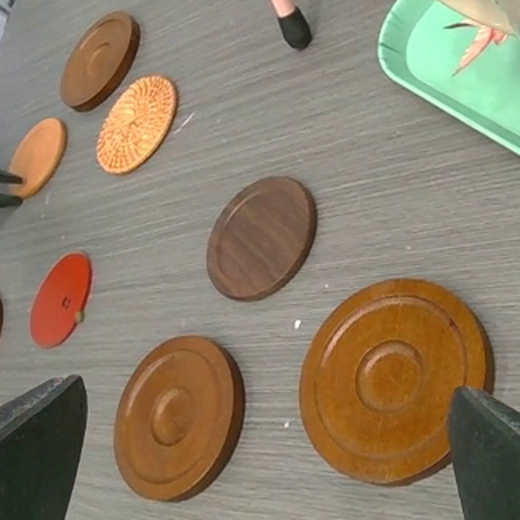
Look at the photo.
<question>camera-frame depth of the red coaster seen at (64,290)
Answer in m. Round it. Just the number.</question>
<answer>0.60</answer>
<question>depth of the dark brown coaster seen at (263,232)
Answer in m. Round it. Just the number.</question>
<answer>0.46</answer>
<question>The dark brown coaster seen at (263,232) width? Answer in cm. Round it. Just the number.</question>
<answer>9</answer>
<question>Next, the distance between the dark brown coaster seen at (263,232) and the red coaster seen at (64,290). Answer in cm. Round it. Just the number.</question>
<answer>22</answer>
